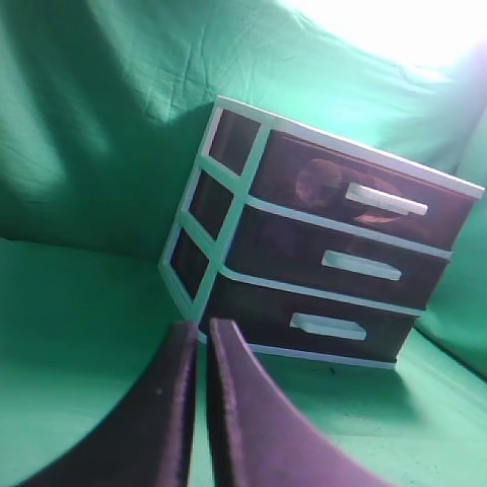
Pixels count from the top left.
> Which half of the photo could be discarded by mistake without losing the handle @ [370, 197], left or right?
Left.
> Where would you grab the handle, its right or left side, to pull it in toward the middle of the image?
Left.
